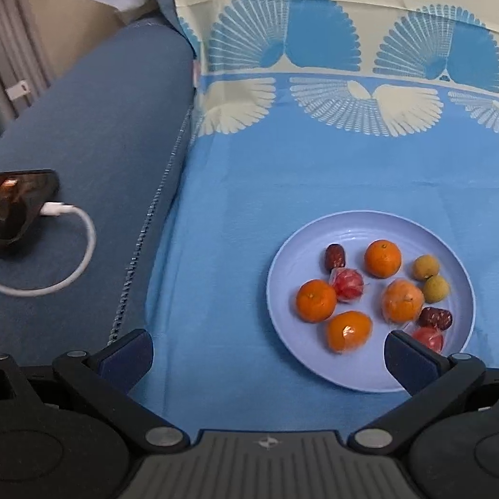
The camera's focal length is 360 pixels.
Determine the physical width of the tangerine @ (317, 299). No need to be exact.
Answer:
~36 millimetres
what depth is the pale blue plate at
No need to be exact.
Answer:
~286 millimetres
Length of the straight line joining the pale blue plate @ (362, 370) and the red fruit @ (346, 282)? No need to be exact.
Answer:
~81 millimetres
